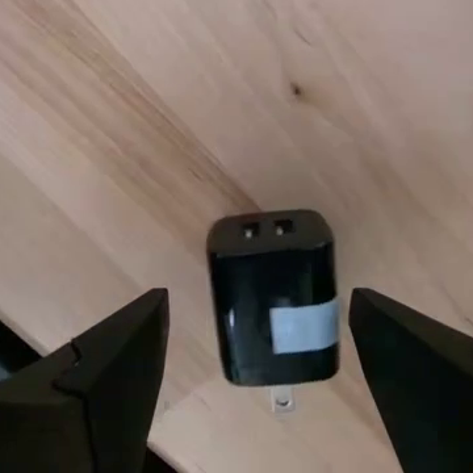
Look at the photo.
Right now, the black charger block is 0.4 centimeters from the gripper tips.
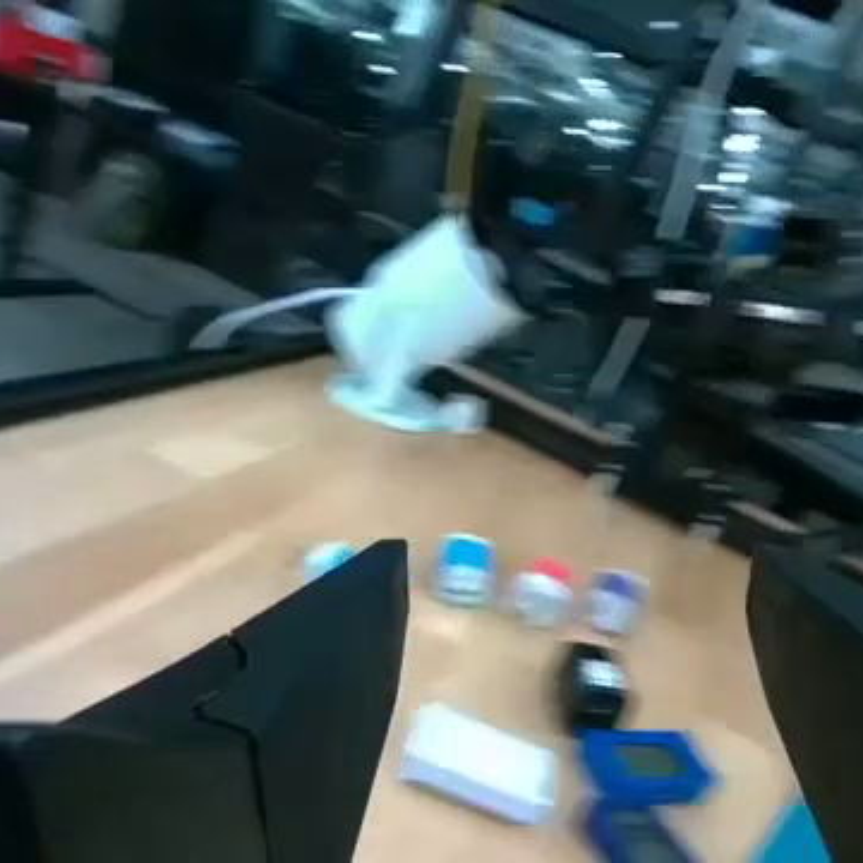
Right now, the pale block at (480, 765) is 25.4 centimeters from the gripper tips.
